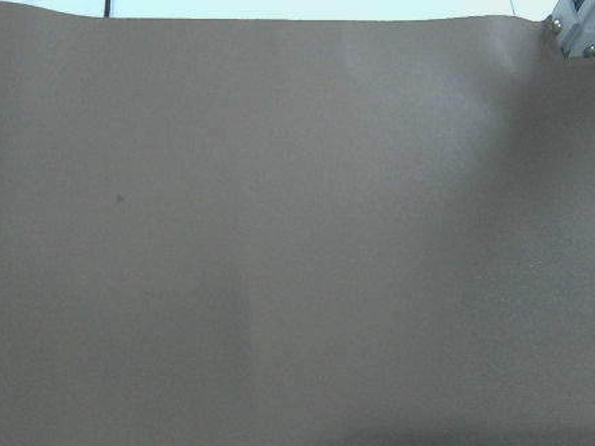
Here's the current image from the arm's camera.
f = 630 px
**Question:** Checking: how far is the spot at pixel (407, 237) from my camera right now?
a: 15.1 centimetres
b: 31.2 centimetres
**Answer:** b

**Question:** Estimate the distance from the camera to the spot at pixel (77, 303).
a: 28.9 centimetres
b: 44.5 centimetres
**Answer:** a

**Question:** How far do you reckon the spot at pixel (77, 303) is from the spot at pixel (407, 237)?
a: 15.9 centimetres
b: 7.3 centimetres
**Answer:** a

**Question:** what is distance of the spot at pixel (201, 171) to the camera
a: 32.1 centimetres
b: 48.1 centimetres
**Answer:** a

**Question:** The spot at pixel (579, 127) and the spot at pixel (273, 399): which is further from the camera?
a: the spot at pixel (273, 399)
b: the spot at pixel (579, 127)
**Answer:** b

